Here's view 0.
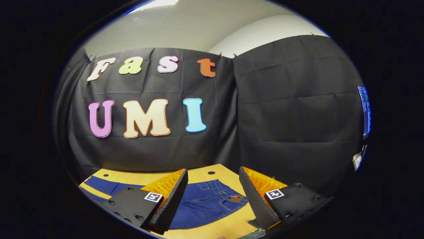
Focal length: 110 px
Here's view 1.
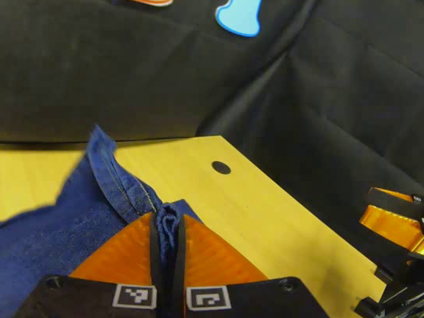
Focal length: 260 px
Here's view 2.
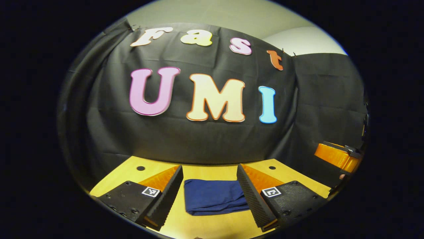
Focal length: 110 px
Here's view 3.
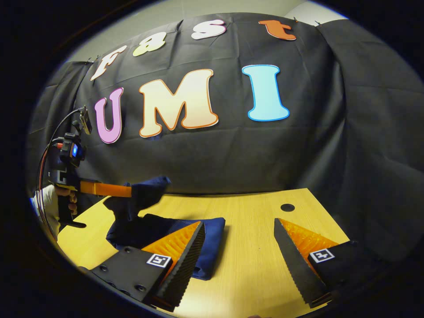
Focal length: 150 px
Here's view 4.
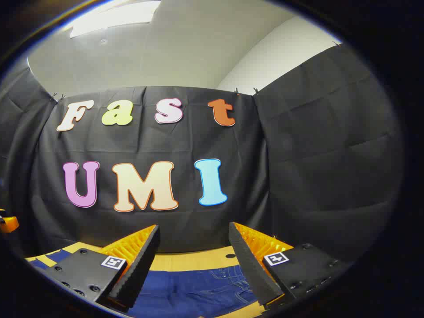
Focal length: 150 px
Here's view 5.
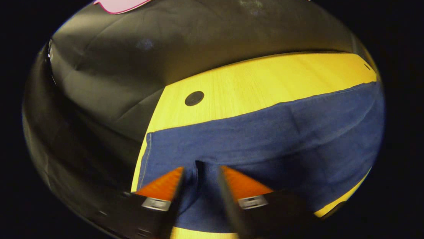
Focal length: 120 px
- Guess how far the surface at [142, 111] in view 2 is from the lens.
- 0.496 m
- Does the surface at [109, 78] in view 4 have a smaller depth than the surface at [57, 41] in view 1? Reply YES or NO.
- NO
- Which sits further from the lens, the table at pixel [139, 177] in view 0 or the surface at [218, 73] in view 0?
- the surface at [218, 73] in view 0
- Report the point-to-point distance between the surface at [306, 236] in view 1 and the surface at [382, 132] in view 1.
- 0.649 m
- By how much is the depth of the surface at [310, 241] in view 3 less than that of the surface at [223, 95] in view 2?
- 0.516 m
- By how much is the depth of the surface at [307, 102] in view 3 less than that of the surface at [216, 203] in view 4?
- 0.294 m
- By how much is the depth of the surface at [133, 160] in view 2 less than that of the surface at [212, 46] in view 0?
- 1.095 m
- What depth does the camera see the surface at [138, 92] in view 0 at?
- 0.575 m
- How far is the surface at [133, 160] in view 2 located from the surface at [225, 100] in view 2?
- 0.729 m
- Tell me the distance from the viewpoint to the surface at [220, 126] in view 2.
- 0.603 m
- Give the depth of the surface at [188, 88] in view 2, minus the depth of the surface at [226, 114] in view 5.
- 0.316 m
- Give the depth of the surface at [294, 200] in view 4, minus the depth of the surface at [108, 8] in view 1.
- 0.471 m
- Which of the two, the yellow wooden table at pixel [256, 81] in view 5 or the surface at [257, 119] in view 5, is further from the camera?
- the yellow wooden table at pixel [256, 81] in view 5
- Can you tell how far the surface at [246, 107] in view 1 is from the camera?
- 0.853 m
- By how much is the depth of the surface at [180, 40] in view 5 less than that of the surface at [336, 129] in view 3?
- 0.229 m
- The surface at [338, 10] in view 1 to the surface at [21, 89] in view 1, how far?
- 1.097 m
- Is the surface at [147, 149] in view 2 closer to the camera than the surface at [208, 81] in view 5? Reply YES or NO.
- NO
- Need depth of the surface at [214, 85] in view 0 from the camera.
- 0.900 m
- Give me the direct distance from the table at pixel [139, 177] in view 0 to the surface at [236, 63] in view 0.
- 1.498 m
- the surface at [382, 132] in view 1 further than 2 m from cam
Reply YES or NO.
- NO
